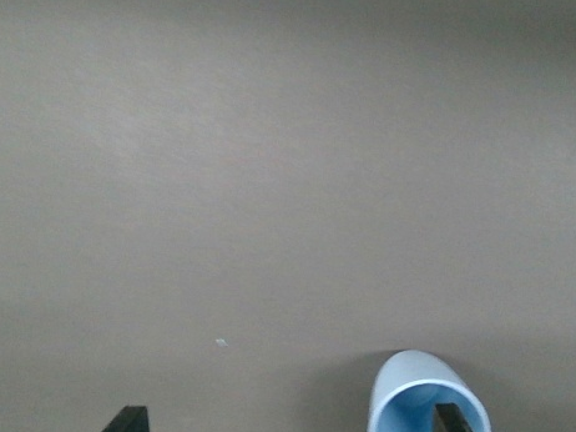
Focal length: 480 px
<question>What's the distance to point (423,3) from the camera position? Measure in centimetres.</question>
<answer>40.2 centimetres</answer>
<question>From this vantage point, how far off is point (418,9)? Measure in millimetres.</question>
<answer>402 millimetres</answer>
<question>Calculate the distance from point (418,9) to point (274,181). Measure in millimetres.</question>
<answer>184 millimetres</answer>
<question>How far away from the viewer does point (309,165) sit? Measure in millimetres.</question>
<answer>413 millimetres</answer>
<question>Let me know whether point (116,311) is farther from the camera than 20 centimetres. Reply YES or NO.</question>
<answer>YES</answer>
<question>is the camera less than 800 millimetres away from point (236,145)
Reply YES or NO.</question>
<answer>YES</answer>
